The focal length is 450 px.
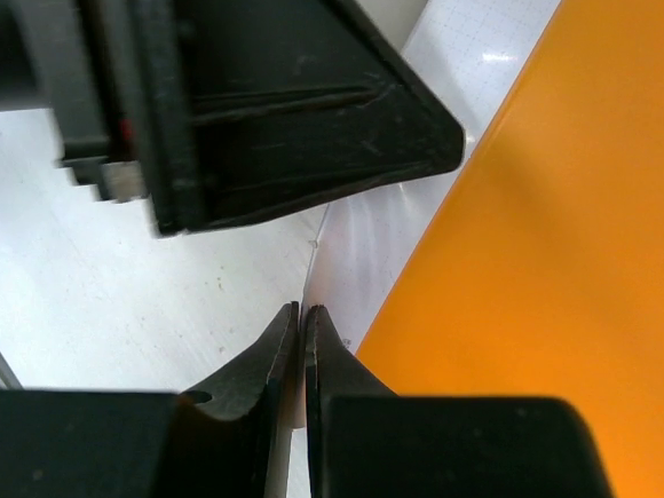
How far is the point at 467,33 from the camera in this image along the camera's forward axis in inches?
6.29

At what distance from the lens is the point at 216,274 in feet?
0.711

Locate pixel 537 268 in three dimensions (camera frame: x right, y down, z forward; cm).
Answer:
(7.7, 0.7, 16.8)

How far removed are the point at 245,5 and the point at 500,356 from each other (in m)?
0.150

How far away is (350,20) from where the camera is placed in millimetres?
102

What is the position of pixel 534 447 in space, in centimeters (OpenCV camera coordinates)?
(1.4, 1.4, 3.1)

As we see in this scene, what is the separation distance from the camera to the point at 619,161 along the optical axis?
6.09 inches

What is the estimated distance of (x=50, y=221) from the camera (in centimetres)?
24.4

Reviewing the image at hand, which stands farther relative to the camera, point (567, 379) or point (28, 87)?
point (567, 379)

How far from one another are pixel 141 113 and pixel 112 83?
1.3 centimetres

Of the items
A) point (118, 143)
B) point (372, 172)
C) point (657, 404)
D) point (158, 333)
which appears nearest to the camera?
point (118, 143)

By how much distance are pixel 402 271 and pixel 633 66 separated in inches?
4.10

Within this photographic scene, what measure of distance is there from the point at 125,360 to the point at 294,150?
187 mm

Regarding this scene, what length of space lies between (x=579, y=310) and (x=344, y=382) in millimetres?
122

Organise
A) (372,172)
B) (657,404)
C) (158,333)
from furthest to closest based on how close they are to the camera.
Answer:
1. (158,333)
2. (657,404)
3. (372,172)

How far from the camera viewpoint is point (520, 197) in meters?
0.166

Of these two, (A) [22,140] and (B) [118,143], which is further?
(A) [22,140]

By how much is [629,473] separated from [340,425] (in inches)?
7.46

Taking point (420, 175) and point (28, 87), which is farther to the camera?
point (420, 175)

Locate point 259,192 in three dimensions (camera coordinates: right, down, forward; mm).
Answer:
(-17, -13, 105)

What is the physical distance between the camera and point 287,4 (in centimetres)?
9.7

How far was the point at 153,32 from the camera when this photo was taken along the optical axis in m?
0.080

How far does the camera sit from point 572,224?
0.531 ft
